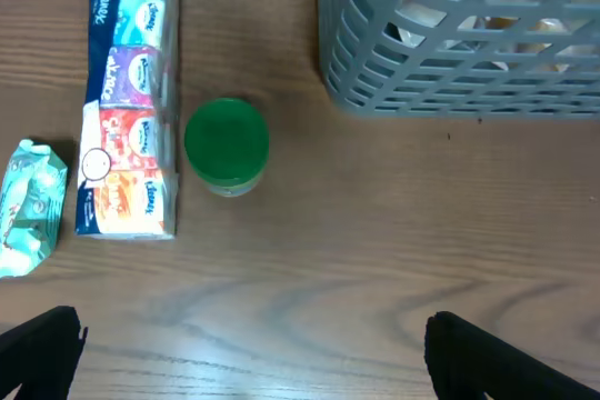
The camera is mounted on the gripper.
Question: What's the horizontal offset of the green-lidded jar from the tool tip in this view in cm?
Answer: left: 2

Question: How far do the fingertips need to slide left or right to match up with the tissue multipack in cm?
Answer: left: 10

Question: Operator check: the pale green packet left or right of TCP?
Answer: left

Question: From this vantage point, how far off is the tissue multipack in cm? Number only.
Answer: 30

